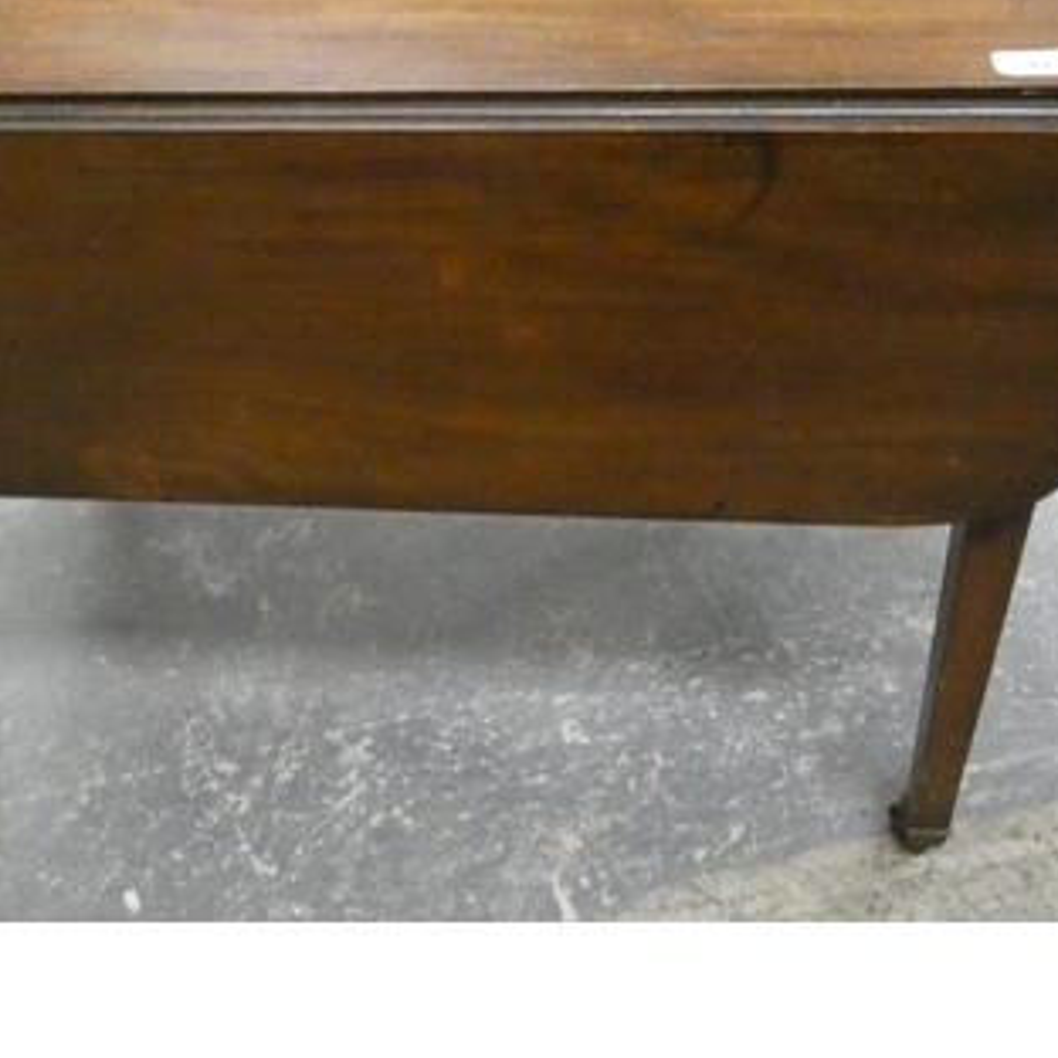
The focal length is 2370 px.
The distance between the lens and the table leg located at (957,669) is 1.61 meters.
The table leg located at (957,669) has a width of 0.04 meters.
